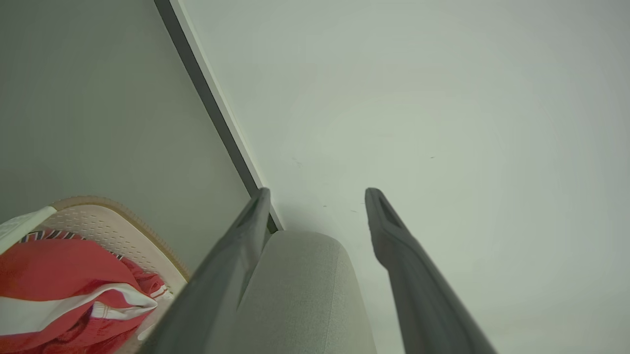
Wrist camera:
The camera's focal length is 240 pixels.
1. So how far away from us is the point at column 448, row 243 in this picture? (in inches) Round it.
31in
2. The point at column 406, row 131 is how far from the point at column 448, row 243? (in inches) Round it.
17in
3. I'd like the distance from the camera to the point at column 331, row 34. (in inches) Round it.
20in
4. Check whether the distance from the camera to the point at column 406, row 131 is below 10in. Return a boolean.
False
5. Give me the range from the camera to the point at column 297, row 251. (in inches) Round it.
27in
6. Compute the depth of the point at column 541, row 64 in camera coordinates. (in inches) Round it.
19in
